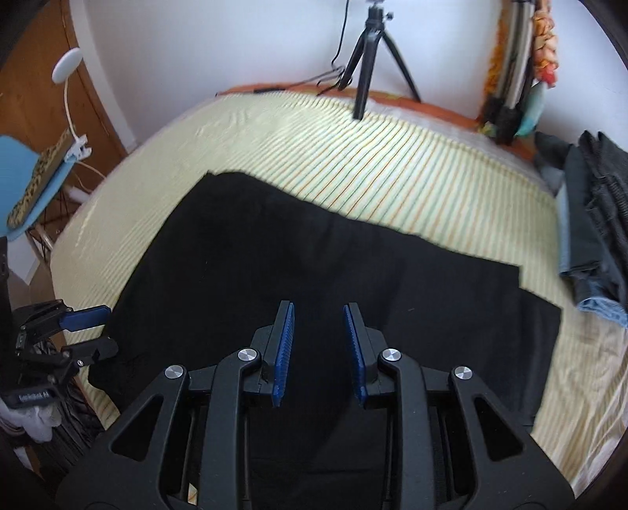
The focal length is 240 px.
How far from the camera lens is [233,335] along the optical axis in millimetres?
148

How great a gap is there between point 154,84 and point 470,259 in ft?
3.939

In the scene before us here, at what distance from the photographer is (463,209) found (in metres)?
0.206

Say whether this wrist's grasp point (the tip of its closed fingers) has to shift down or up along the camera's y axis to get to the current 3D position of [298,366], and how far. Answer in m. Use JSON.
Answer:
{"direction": "down", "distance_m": 0.036}

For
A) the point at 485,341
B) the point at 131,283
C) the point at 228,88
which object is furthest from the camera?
the point at 228,88

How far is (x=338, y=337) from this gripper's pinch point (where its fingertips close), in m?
0.026

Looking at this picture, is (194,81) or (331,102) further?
(194,81)

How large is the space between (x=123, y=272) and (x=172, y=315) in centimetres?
10.9

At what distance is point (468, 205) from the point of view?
0.682ft

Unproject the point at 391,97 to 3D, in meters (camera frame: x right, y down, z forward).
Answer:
(0.145, -0.286, 0.382)

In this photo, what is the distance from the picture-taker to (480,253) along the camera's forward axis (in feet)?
0.579

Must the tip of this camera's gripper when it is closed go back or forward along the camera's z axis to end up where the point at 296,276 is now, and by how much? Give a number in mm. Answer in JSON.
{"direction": "forward", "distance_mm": 36}

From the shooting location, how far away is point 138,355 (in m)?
0.139

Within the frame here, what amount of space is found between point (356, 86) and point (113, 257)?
50.8 centimetres

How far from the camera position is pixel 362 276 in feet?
0.524

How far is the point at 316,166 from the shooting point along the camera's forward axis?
0.255 metres

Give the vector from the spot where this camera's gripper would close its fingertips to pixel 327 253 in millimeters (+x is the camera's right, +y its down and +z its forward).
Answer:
(7, -32, 41)

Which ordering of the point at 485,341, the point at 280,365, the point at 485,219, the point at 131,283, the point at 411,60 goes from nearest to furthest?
the point at 280,365 → the point at 485,341 → the point at 131,283 → the point at 485,219 → the point at 411,60

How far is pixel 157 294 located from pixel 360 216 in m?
0.186

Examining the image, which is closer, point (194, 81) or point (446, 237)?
point (446, 237)

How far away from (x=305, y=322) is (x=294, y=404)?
0.053m

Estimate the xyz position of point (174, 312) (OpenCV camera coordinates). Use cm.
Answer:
(-10.8, 5.0, 15.6)

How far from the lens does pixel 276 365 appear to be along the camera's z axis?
0.243ft

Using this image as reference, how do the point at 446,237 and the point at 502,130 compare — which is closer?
the point at 446,237

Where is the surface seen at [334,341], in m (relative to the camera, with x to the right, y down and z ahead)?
(0.012, 0.058, 0.139)

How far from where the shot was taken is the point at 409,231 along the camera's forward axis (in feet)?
0.642

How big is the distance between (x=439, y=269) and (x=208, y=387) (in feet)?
0.526
